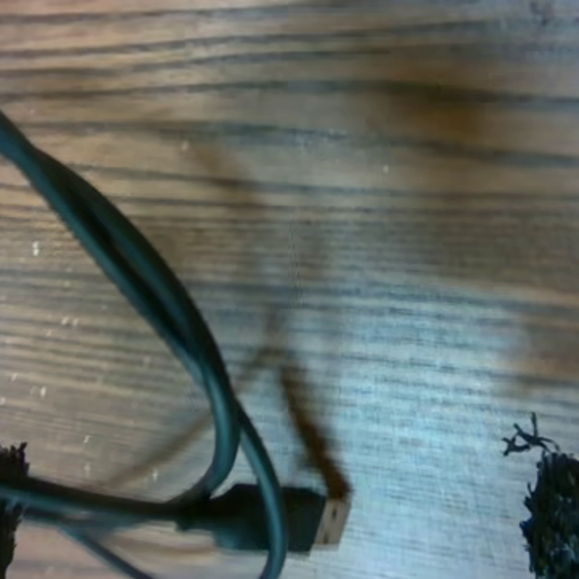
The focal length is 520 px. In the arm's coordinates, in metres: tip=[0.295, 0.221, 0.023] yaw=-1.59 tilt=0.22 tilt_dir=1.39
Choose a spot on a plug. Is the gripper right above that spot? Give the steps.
Plug: at (229, 515)
Where the gripper would land: (311, 387)
Offset right in the image ~ -0.020 m
Offset up in the image ~ -0.039 m
Image right, in the arm's axes = (cos(yaw), sin(yaw)) = (cos(-1.59), sin(-1.59)) = (-0.019, -1.000)
Image up, in the arm's axes = (-sin(yaw), cos(yaw)) = (1.000, -0.019)
Move = offset right * image right + offset up * image up = -0.020 * (-0.019, -1.000) + (-0.039) * (1.000, -0.019) = (-0.039, 0.021) m
Goal = tip + move = (0.295, 0.221) + (-0.039, 0.021) = (0.256, 0.242) m
Length of the move = sqrt((-0.039)**2 + 0.021**2) = 0.044 m
Lined up (within 0.02 m)? 0.044 >= 0.02, so no
